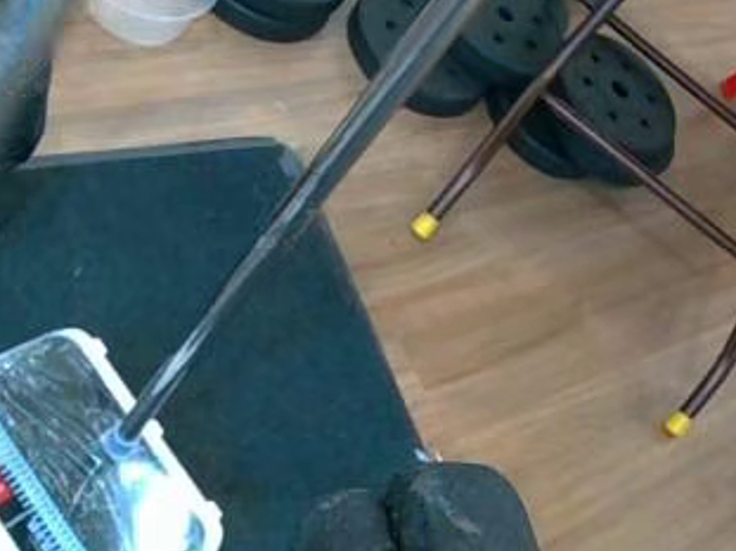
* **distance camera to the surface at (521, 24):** 1.30m
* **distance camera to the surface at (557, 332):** 1.15m
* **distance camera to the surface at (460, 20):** 0.44m
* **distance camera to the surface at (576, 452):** 1.07m
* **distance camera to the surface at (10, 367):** 0.75m
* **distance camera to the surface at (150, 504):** 0.75m
